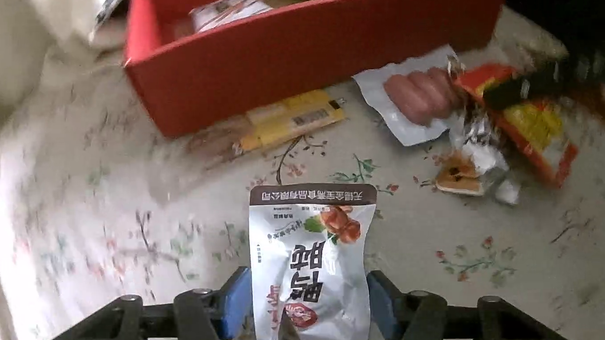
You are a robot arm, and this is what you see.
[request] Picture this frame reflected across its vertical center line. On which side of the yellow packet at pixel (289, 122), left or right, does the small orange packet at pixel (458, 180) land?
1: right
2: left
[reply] 2
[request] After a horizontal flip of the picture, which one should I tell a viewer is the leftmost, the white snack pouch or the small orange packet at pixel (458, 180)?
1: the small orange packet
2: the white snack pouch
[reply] 1
